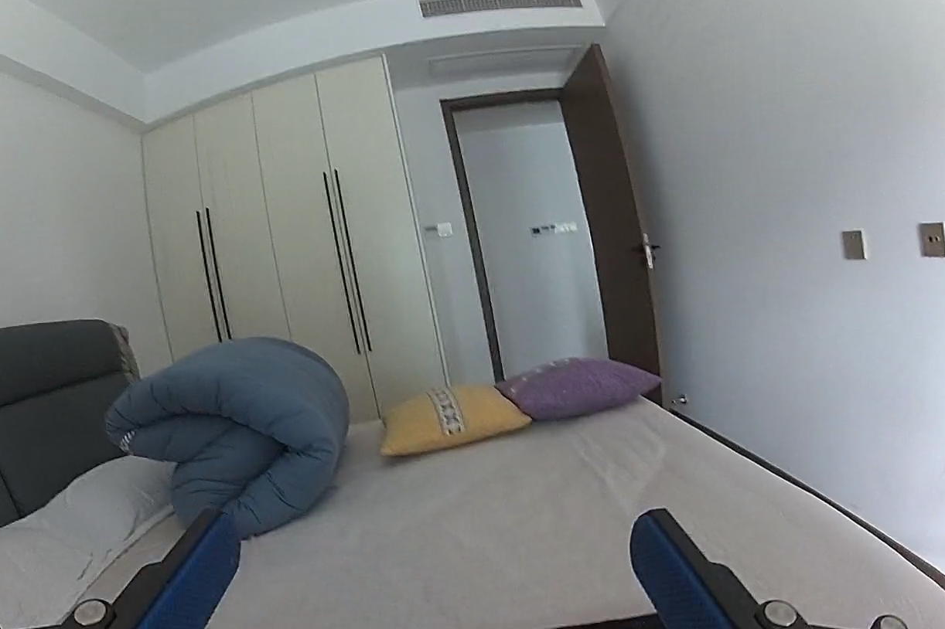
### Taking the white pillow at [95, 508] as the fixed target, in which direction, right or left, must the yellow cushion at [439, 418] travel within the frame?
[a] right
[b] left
b

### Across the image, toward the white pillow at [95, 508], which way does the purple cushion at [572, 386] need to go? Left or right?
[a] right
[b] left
b

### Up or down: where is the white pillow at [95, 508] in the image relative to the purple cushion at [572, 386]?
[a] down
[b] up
a

